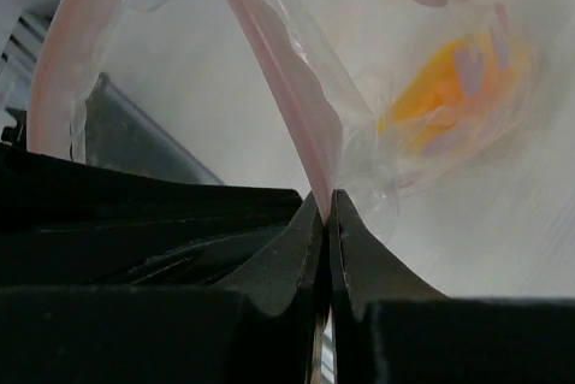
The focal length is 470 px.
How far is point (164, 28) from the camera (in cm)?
54.4
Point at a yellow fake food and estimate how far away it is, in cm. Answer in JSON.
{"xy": [468, 84], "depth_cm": 34.8}
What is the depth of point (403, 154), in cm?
36.9
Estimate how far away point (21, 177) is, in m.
0.11
